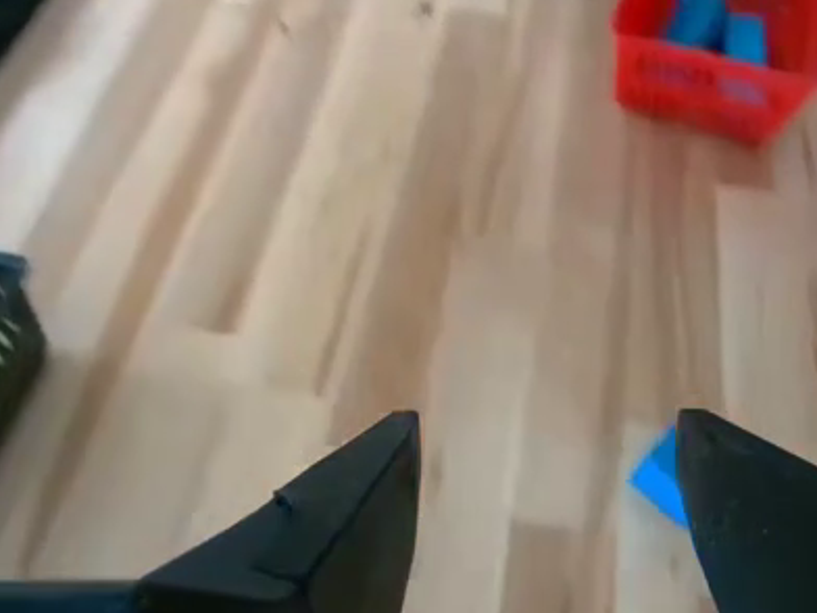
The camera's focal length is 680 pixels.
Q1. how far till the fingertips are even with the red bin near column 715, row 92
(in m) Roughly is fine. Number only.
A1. 0.28

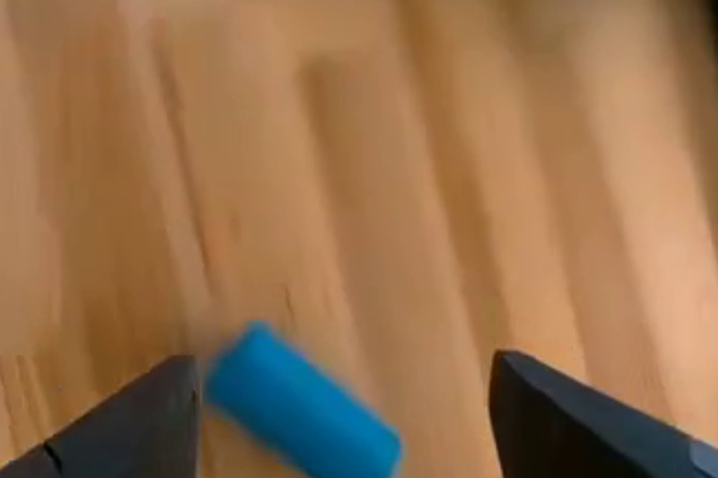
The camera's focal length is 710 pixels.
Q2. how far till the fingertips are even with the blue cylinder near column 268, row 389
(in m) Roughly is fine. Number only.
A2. 0.10

